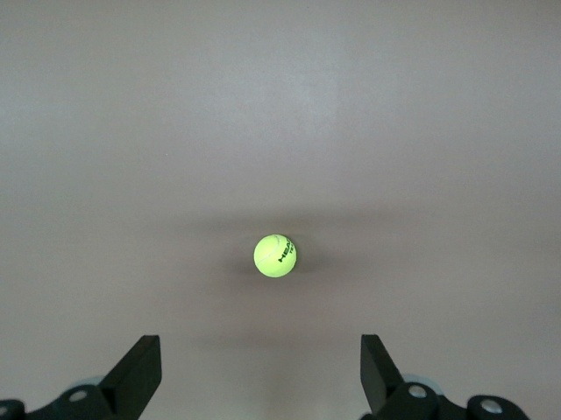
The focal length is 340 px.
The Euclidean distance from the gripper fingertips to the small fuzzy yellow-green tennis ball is 32 centimetres.
